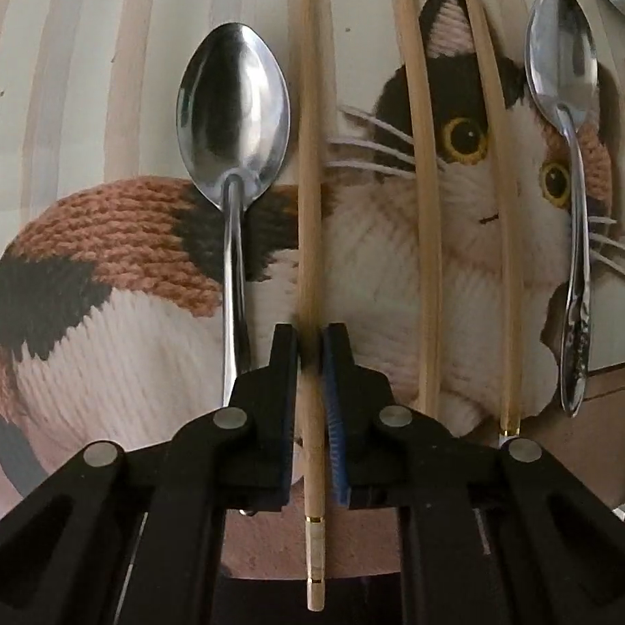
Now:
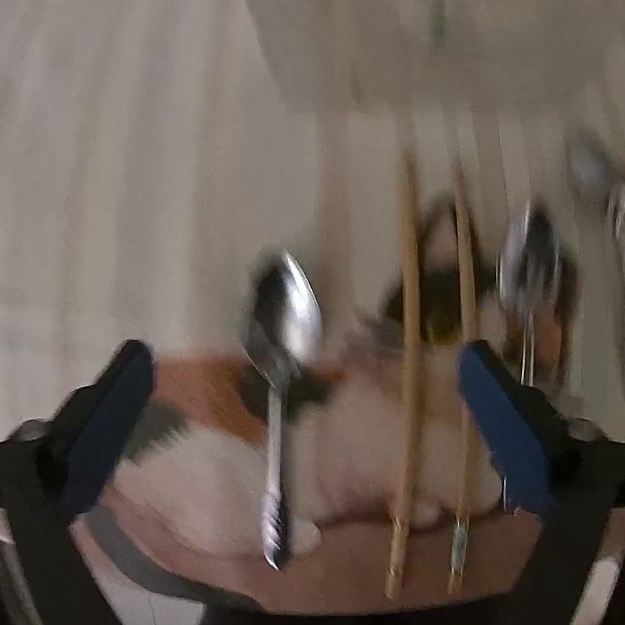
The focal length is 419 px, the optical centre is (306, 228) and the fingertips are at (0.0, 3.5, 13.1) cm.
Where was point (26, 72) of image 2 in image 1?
out of view
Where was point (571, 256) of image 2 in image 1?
[609, 70]
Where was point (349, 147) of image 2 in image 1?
out of view
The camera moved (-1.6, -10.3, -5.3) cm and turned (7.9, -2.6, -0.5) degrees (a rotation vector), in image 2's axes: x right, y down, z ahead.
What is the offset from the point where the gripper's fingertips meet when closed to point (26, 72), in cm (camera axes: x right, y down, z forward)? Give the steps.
In image 1: out of view, so can't triangulate
Estimated depth ≈ 21.8 cm
Right of the camera ≈ -18.5 cm
Down from the camera ≈ -10.3 cm
Offset = (right, down, depth) - fingertips = (-18.5, -10.3, 21.8) - (0.0, 3.5, 13.1) = (-18.5, -13.8, 8.7) cm
Is that point where the fingertips would close? no
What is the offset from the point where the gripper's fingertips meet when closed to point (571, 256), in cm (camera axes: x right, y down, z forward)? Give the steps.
In image 1: (609, 70)
Lens distortion: too large to triangulate
Estimated depth ≈ 18.3 cm
Right of the camera ≈ 13.6 cm
Down from the camera ≈ 1.5 cm
Offset = (right, down, depth) - fingertips = (13.6, 1.5, 18.3) - (0.0, 3.5, 13.1) = (13.6, -2.0, 5.2) cm
Is that point where the fingertips would close? no
